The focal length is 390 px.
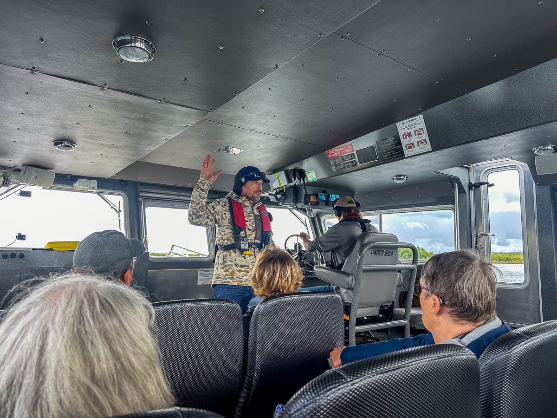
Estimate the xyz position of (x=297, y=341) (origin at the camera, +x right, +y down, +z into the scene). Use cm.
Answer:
(8, 57, 166)

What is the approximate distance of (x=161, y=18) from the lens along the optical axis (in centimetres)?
186

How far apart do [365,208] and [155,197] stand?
322 cm

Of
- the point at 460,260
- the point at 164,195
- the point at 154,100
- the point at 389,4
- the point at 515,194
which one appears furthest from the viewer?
the point at 164,195

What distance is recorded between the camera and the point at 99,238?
68.9 inches

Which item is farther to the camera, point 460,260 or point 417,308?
point 417,308

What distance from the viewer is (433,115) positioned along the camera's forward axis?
350 centimetres

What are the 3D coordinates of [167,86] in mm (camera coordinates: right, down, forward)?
(-745, -823, 2602)

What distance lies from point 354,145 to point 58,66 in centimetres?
297

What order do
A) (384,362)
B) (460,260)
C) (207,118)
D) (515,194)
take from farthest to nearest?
(515,194) → (207,118) → (460,260) → (384,362)

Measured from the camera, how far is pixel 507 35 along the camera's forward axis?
230 centimetres

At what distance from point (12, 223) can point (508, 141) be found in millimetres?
5409

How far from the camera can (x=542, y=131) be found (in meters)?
3.03

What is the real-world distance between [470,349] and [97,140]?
11.9 feet

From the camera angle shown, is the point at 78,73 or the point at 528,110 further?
the point at 528,110

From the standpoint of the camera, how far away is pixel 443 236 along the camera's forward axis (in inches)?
201

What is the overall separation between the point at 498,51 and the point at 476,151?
1.29 meters

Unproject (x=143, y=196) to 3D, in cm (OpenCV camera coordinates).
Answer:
(-197, -19, 563)

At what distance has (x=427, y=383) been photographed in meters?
0.69

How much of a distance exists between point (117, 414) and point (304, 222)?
20.5 feet

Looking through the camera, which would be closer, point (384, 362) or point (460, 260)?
point (384, 362)

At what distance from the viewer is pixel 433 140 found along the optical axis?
3535 millimetres

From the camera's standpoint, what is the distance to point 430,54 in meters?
2.53
